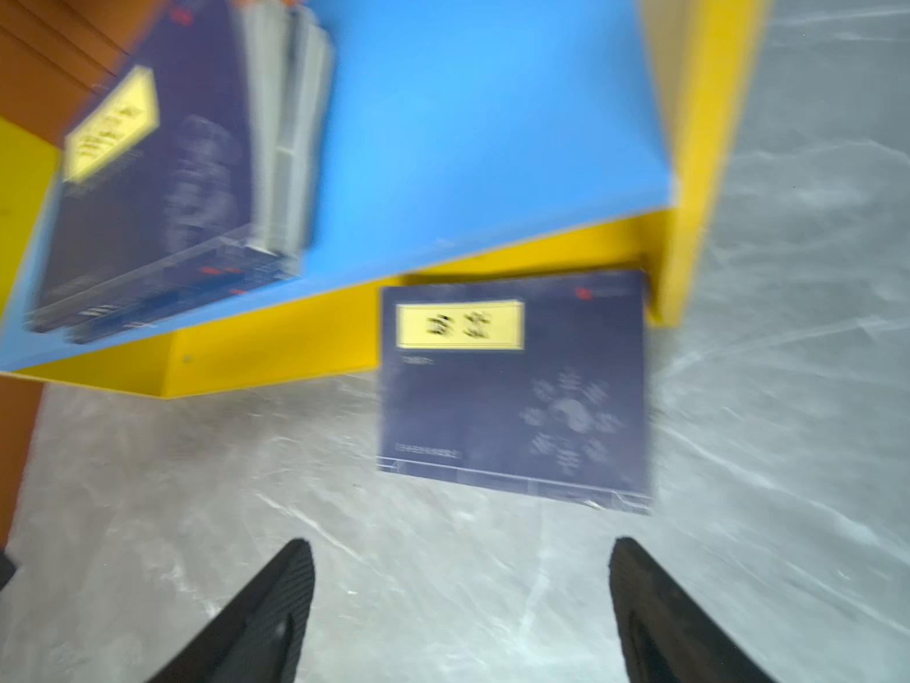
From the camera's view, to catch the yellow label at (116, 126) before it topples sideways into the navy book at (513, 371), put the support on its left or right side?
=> Right.
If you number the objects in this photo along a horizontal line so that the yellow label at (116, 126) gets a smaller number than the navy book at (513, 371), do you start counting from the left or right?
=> Left.
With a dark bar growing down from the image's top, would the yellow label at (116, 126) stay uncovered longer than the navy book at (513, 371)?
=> No.
